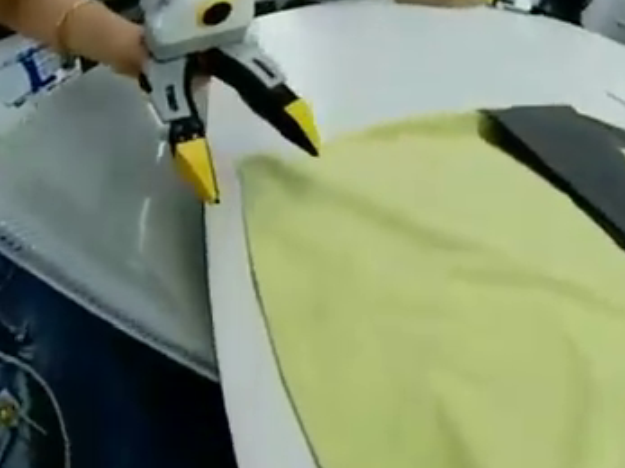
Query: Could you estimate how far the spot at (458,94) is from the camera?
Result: 16.9 inches
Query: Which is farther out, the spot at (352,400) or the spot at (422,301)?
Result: The spot at (422,301)
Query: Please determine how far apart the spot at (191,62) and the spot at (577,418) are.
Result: 13.5 inches
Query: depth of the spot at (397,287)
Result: 8.3 inches
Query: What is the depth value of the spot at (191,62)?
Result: 10.7 inches
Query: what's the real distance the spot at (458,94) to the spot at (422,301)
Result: 13.1 inches
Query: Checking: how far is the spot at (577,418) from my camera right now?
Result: 5.0 inches
